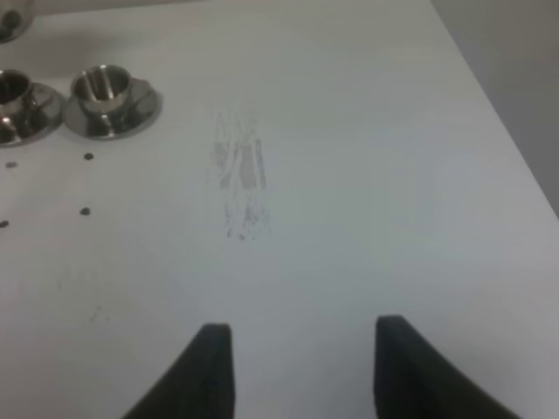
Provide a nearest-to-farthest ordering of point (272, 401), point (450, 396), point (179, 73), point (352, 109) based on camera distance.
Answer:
point (450, 396), point (272, 401), point (352, 109), point (179, 73)

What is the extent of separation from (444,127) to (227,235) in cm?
24.6

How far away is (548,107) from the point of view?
53.5 centimetres

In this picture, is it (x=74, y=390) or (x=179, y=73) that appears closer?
(x=74, y=390)

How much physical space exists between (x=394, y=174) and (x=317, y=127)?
94 millimetres

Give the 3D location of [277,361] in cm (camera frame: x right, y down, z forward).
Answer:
(0.0, 10.3, 36.7)

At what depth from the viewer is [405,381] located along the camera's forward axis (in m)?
0.093

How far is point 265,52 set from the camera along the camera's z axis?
613 millimetres

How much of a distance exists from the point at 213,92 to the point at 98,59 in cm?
15.1

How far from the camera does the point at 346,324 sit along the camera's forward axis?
0.386 metres

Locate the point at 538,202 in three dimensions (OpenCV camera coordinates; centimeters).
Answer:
(22.6, -1.0, 46.0)

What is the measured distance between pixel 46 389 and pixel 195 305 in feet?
0.367

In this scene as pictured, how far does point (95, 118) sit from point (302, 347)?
11.97 inches

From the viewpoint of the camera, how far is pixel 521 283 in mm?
407

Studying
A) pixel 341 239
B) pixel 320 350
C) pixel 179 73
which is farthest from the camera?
pixel 179 73

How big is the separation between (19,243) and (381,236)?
29.9 cm

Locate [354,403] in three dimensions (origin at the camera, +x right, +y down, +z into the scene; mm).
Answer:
(50, 125, 348)

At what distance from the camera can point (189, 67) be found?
597 mm

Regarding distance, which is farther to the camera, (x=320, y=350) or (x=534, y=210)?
(x=534, y=210)

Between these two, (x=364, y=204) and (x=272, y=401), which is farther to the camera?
(x=364, y=204)

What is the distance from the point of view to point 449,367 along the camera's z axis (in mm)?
91

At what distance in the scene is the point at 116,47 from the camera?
626mm

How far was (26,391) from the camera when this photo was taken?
13.99 inches
